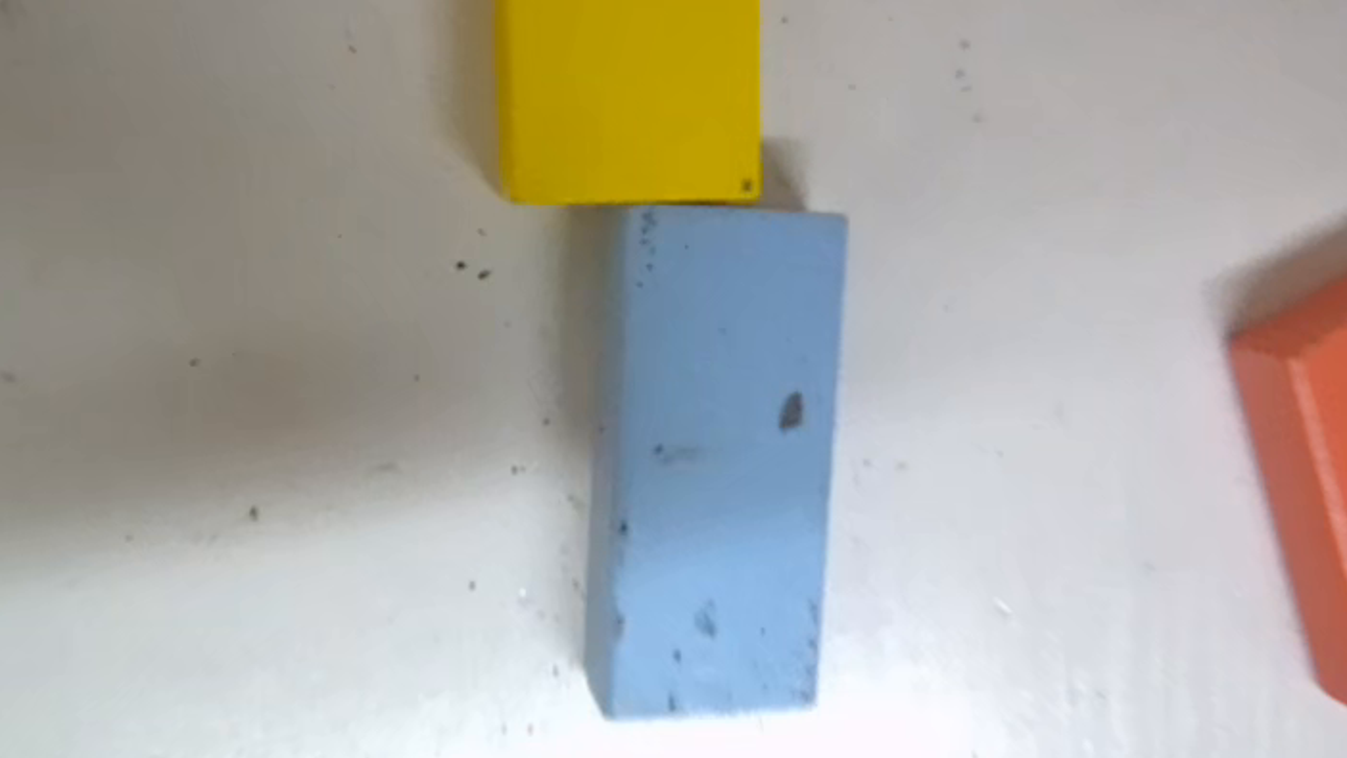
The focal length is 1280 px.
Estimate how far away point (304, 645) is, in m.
0.157
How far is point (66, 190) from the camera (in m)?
0.142
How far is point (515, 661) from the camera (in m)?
0.165
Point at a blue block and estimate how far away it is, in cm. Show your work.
Pixel: (718, 359)
Endpoints: (697, 712), (730, 208)
Apparent span = √((730 - 697)² + (712 - 208)²) = 505 px
Real span ≈ 5.7 cm
Depth = focal length · real span / apparent span = 1280 · 5.7 / 505 = 14.4 cm
